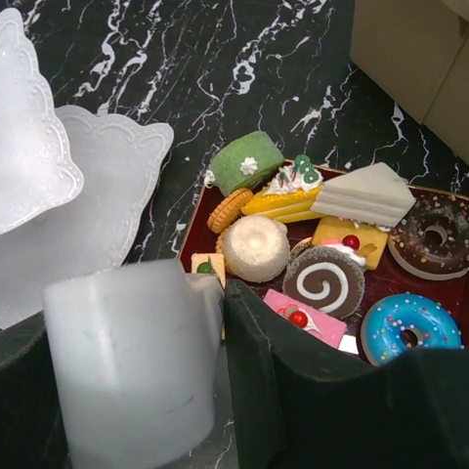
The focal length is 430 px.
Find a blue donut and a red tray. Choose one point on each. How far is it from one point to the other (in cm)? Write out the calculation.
Blue donut: at (407, 312), depth: about 31.5 cm
Red tray: at (459, 293), depth: about 33.6 cm
Offset in the image plane: about 5.4 cm
Depth offset = 33.6 - 31.5 = 2.1 cm
Straight-line distance = sqrt(offset in the image plane^2 + depth offset^2) = sqrt(5.4^2 + 2.1^2) = 5.8 cm
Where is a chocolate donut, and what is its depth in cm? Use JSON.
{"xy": [439, 239], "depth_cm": 32.8}
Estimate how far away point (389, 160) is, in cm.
38.8
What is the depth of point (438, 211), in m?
0.331
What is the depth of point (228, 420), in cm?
34.8
